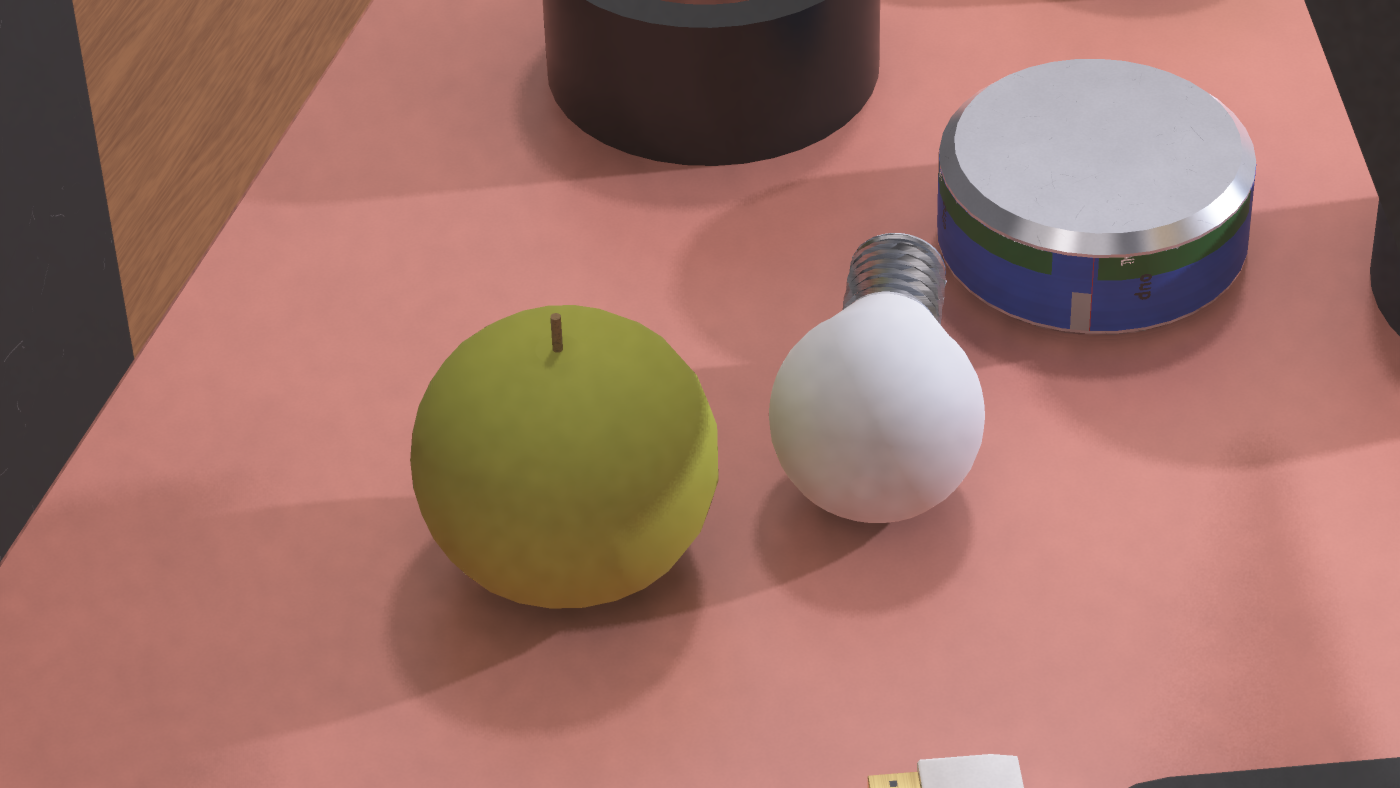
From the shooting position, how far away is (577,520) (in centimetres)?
83.5

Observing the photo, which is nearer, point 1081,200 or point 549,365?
point 549,365

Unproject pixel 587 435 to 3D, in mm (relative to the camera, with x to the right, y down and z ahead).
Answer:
(-26, 10, 833)

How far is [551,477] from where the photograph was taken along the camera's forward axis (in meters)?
0.83

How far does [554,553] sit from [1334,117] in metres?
0.30

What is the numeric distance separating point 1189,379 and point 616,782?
0.667ft

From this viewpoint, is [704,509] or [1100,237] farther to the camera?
[1100,237]

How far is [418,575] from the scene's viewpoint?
88.9cm

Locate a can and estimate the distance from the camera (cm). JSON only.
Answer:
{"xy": [1095, 196], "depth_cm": 94.0}

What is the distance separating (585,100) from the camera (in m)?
1.02

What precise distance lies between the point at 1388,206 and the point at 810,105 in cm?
24.5

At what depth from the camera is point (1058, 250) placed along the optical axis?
930 millimetres

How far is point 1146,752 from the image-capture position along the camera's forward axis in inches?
33.01

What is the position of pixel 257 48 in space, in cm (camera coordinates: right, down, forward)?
(-31.7, -24.8, 255.5)

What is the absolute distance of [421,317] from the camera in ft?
3.16

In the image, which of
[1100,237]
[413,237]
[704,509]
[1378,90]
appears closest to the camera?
[1378,90]

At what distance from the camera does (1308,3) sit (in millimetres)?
862
